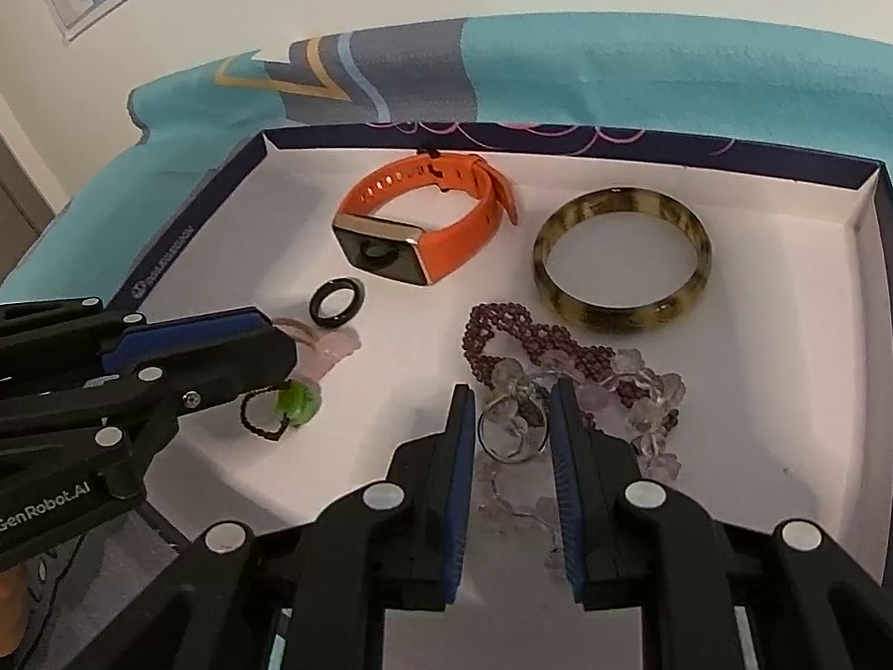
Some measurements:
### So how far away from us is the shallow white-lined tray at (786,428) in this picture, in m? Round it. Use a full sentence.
Relative to the camera, the shallow white-lined tray at (786,428) sits at a depth of 0.13 m.

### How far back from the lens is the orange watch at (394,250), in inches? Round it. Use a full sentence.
The orange watch at (394,250) lies at roughly 7 in from the camera.

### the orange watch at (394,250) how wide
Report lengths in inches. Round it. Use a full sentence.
A grasp on the orange watch at (394,250) requires a jaw opening of about 3 in.

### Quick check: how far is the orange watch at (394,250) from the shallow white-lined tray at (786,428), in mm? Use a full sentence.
Between the orange watch at (394,250) and the shallow white-lined tray at (786,428), the distance is 141 mm.

